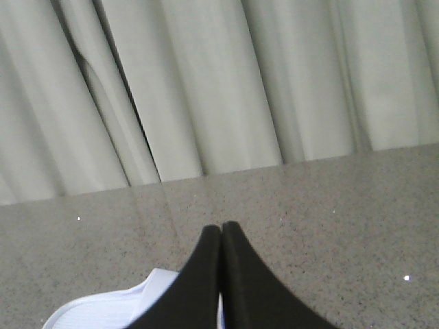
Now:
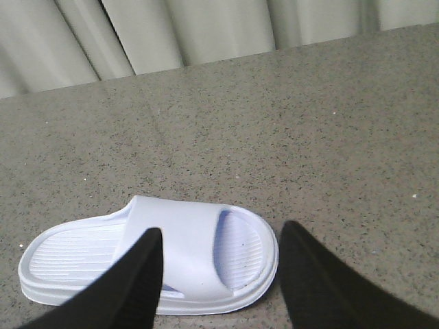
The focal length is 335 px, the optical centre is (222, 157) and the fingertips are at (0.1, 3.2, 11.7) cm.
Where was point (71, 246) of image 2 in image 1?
[92, 317]
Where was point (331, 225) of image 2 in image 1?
[331, 303]
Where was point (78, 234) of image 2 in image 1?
[98, 307]
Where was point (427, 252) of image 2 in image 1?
[420, 325]
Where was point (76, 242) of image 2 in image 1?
[96, 314]
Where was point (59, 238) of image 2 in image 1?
[81, 310]
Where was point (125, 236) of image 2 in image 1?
[140, 306]
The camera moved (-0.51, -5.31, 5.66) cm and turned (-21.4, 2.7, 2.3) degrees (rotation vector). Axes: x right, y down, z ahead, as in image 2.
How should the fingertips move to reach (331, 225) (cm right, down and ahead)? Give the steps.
Match in image 1: (331, 303)
Lens distortion: small
Without the rotation = (331, 303) rotated by (21.4, -2.7, -2.3) degrees = (309, 165)
Parallax in y = 165 - 225 = -60 px
Pixels from centre = 165 - 157 = 8 px
Depth = (focal length · move down - pixels from centre · move ahead) / parallax = (335 · (-5.31) - 8 · 5.66) / (-60) = (-1778.85 - 45.28) / (-60) = -1824.13 / (-60) = 30.4 cm
Right of the camera = (x - centre x) · depth / focal length = (331 - 222) · 30.4 / 335 = 9.9 cm
Down from the camera = (y - centre y) · depth / focal length = (225 - 157) · 30.4 / 335 = 6.2 cm
Offset = (right, down, depth) - fingertips = (9.9, 6.2, 30.4) - (0.1, 3.2, 11.7) = (9.8, 3.0, 18.7) cm
Between the fingers? no
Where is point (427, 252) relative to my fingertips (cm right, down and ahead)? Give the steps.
Match in image 1: (420, 325)
Lens distortion: small
Without the rotation = (420, 325) rotated by (21.4, -2.7, -2.3) degrees = (385, 179)
Parallax in y = 179 - 252 = -73 px
Pixels from centre = 179 - 157 = 22 px
Depth = (focal length · move down - pixels from centre · move ahead) / parallax = (335 · (-5.31) - 22 · 5.66) / (-73) = (-1778.85 - 124.52) / (-73) = -1903.37 / (-73) = 26.1 cm
Right of the camera = (x - centre x) · depth / focal length = (427 - 222) · 26.1 / 335 = 16.0 cm
Down from the camera = (y - centre y) · depth / focal length = (252 - 157) · 26.1 / 335 = 7.4 cm
Offset = (right, down, depth) - fingertips = (16.0, 7.4, 26.1) - (0.1, 3.2, 11.7) = (15.9, 4.2, 14.4) cm
Between the fingers? no
